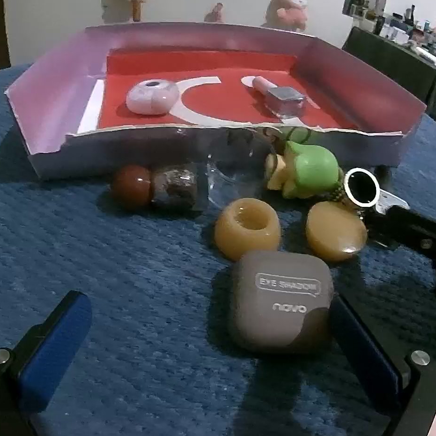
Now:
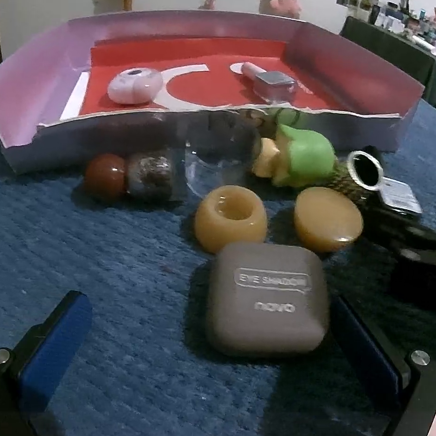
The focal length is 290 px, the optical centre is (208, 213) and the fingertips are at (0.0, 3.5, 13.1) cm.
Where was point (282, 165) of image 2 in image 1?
[290, 178]
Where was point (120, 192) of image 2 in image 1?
[146, 202]
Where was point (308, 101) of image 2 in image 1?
[317, 117]
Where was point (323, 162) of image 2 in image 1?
[329, 175]
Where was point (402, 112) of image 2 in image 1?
[404, 130]
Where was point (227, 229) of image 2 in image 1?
[246, 238]
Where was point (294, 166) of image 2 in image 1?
[301, 179]
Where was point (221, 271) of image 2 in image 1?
[241, 276]
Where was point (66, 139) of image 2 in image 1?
[93, 149]
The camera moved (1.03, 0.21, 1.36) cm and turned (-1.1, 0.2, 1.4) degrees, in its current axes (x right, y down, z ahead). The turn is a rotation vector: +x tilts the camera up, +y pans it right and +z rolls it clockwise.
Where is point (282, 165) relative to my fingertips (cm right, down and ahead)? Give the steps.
Same point in image 1: (290, 178)
Lens distortion: too large to triangulate
Depth by eye ≈ 15.3 cm
Right of the camera ≈ 4.1 cm
Down from the camera ≈ -2.6 cm
Offset = (right, down, depth) - fingertips = (4.1, -2.6, 15.3) - (0.0, 3.5, 13.1) = (4.1, -6.1, 2.2) cm
Would closing now pinch that exact spot? no
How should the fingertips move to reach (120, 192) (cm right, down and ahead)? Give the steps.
Same point in image 1: (146, 202)
Lens distortion: small
Corrected for the turn = (146, 202) rotated by (1.1, -0.2, -1.4) degrees = (145, 198)
Disparity in x = 145 - 120 = 25 px
Pixels from centre = 145 - 208 = -63 px
Depth = (focal length * move right - pixels from centre * move ahead) / disparity = (290 * 1.03 - (-63) * 1.36) / 25 = (298.7 - (-85.68)) / 25 = 384.38 / 25 = 15.4 cm
Right of the camera = (x - centre x) * depth / focal length = (120 - 208) * 15.4 / 290 = -4.7 cm
Down from the camera = (y - centre y) * depth / focal length = (192 - 213) * 15.4 / 290 = -1.1 cm
Offset = (right, down, depth) - fingertips = (-4.7, -1.1, 15.4) - (0.0, 3.5, 13.1) = (-4.7, -4.6, 2.3) cm
Would closing now pinch that exact spot? no
